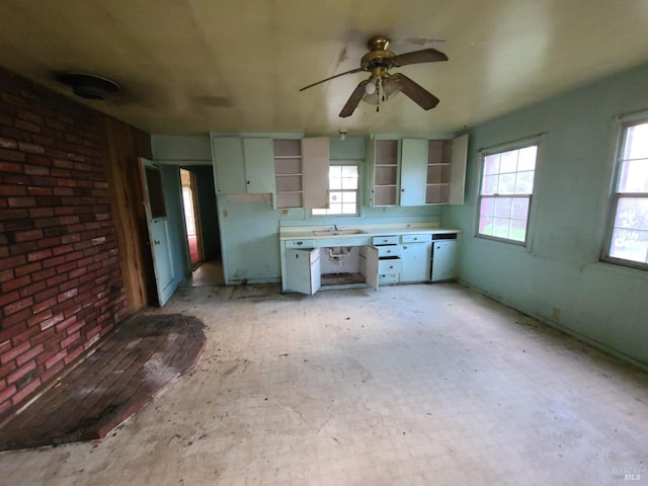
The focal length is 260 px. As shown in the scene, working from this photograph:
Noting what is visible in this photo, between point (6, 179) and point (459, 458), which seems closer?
point (459, 458)

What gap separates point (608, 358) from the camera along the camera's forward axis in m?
2.26

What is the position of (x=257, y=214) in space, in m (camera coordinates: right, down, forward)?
(-1.08, -0.47, 4.24)

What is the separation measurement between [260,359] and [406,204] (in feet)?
10.4

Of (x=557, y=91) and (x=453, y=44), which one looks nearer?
(x=453, y=44)

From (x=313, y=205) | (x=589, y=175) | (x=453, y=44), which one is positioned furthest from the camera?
(x=313, y=205)

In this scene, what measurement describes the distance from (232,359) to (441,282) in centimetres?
341

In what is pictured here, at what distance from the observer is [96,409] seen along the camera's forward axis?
1.77 m

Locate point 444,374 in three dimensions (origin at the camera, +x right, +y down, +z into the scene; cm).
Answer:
(98, 107, 211)

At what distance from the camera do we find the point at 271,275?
14.5 feet

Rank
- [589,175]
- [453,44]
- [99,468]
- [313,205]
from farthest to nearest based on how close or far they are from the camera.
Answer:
[313,205] > [589,175] > [453,44] > [99,468]

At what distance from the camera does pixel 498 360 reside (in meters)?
2.26

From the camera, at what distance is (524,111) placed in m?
3.00

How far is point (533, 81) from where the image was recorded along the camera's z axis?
90.6 inches

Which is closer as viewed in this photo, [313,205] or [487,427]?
[487,427]

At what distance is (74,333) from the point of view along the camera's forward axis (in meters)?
2.28

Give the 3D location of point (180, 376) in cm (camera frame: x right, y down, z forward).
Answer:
(-117, 109, 213)

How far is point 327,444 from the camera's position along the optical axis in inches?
60.3

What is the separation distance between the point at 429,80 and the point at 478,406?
256cm

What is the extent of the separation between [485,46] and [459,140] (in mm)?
2489

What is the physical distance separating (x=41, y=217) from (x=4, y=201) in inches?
10.6

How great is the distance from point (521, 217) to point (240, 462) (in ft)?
12.2

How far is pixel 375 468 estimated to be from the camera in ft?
4.57
